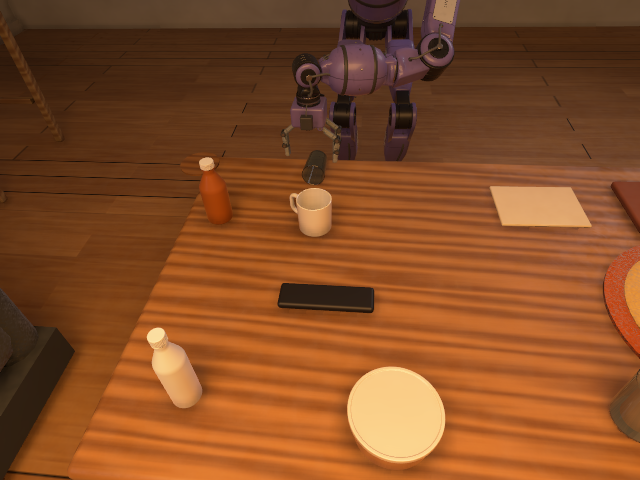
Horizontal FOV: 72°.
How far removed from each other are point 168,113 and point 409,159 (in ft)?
4.714

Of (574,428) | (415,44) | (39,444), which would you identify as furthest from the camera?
(415,44)

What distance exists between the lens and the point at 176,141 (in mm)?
2344

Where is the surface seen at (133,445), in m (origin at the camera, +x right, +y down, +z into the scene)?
(-0.323, 0.356, 0.760)

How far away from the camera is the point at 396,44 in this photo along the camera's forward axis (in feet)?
5.295

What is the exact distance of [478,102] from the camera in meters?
2.523

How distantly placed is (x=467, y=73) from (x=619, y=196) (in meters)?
1.899

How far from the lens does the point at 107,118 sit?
2.555 m

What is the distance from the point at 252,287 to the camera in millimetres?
1003

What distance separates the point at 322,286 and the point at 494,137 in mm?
1682

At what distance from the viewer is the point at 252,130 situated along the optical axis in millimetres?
2395

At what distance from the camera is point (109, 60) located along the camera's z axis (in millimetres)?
3176

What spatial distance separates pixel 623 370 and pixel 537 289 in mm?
218

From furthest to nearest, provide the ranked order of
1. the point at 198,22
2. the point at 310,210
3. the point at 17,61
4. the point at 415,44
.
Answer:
the point at 198,22, the point at 415,44, the point at 17,61, the point at 310,210

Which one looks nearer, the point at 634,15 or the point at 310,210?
the point at 310,210

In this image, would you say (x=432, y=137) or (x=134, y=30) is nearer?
(x=432, y=137)

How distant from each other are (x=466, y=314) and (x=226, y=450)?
0.542m

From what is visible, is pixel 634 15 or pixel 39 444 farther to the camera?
pixel 634 15

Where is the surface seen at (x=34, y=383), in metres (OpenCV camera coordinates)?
(-0.788, 0.396, 1.209)

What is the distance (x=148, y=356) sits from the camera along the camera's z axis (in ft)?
2.902

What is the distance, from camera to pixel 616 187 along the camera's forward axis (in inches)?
46.45

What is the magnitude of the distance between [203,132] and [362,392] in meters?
1.994

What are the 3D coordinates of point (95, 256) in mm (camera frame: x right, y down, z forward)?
(-895, 66, 1745)
